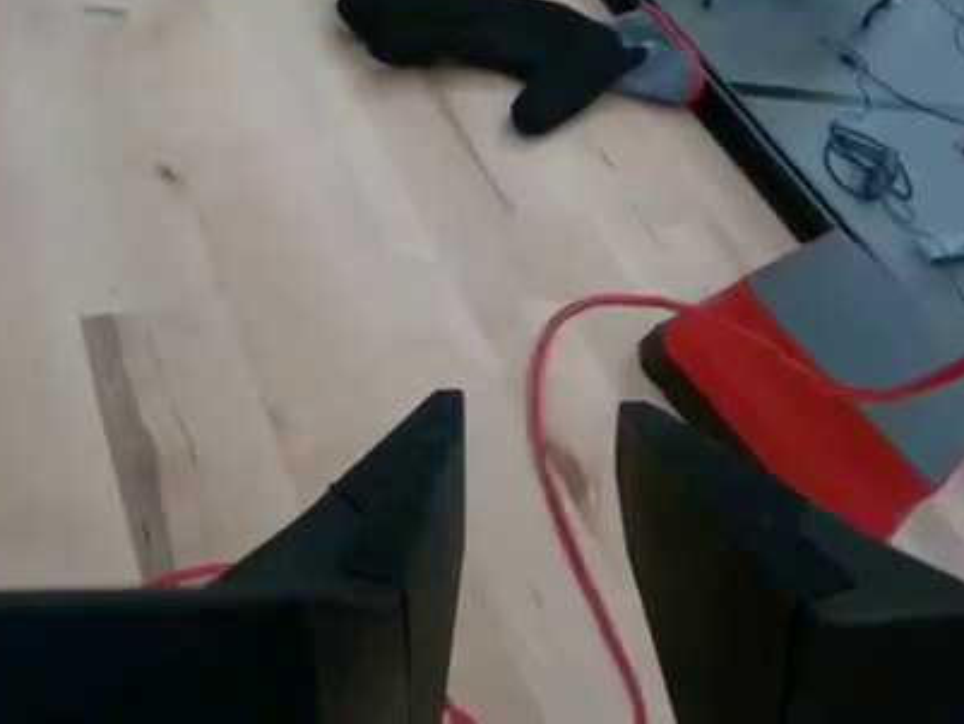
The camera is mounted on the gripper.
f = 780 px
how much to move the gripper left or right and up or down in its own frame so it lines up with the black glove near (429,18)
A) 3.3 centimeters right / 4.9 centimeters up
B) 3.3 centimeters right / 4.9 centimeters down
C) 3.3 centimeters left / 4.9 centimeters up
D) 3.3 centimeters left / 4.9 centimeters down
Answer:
C) 3.3 centimeters left / 4.9 centimeters up
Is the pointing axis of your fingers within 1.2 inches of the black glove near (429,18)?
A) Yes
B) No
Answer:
B) No
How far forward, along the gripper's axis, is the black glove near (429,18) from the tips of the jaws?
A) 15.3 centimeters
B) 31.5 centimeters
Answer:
B) 31.5 centimeters
